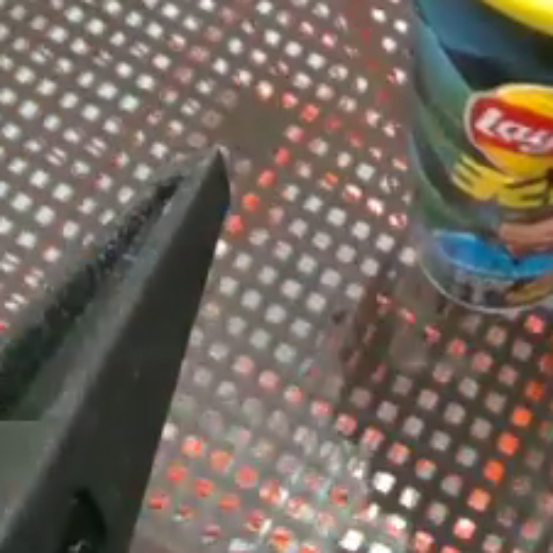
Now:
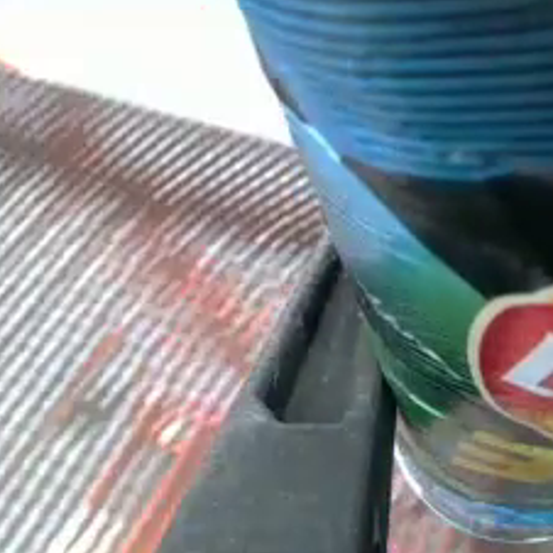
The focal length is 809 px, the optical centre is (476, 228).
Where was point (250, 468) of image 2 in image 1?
moved
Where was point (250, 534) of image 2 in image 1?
moved
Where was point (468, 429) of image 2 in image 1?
moved
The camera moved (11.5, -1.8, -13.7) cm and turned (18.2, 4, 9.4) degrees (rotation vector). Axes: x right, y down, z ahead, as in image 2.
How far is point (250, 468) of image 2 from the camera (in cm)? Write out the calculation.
Match in image 1: it moved, so can't triangulate
Depth ≈ 7.6 cm
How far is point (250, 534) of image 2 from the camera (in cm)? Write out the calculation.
Match in image 1: it moved, so can't triangulate
Depth ≈ 6.9 cm
